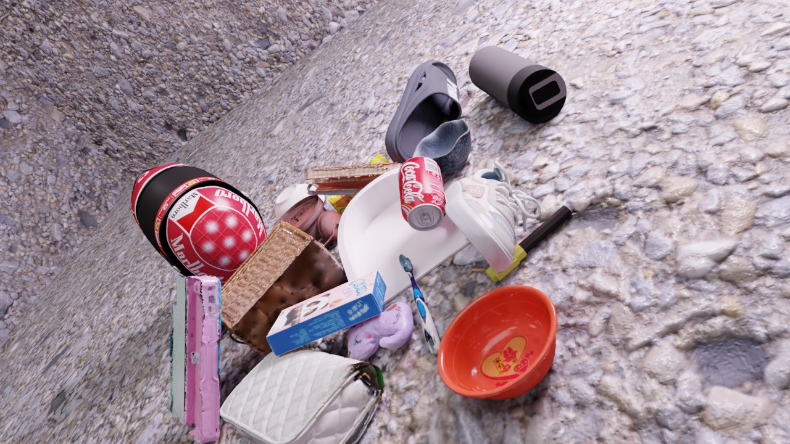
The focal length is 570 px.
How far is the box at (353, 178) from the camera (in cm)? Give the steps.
Edge pixels: (306, 173), (399, 167)
Actual size across the line of sight: about 17.0 cm
Apparent size = sqrt((399 - 306)^2 + (173 - 167)^2) = 93 px
Distance = focal length * actual size / apparent size = 570 * 17.0 / 93 = 104.2 cm
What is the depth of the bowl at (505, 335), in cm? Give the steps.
Edge pixels: (440, 341), (556, 341)
Actual size across the line of sight: about 11.3 cm
Apparent size = 556 - 440 = 116 px
Distance = focal length * actual size / apparent size = 570 * 11.3 / 116 = 55.5 cm
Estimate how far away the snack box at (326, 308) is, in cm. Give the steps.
Edge pixels: (266, 338), (386, 288)
Actual size across the line of sight: about 17.2 cm
Apparent size = sqrt((386 - 266)^2 + (338 - 288)^2) = 130 px
Distance = focal length * actual size / apparent size = 570 * 17.2 / 130 = 75.4 cm
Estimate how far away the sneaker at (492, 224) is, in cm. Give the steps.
Edge pixels: (447, 187), (511, 263)
Actual size across the line of sight: about 12.2 cm
Apparent size = sqrt((511 - 447)^2 + (263 - 187)^2) = 99 px
Distance = focal length * actual size / apparent size = 570 * 12.2 / 99 = 70.2 cm
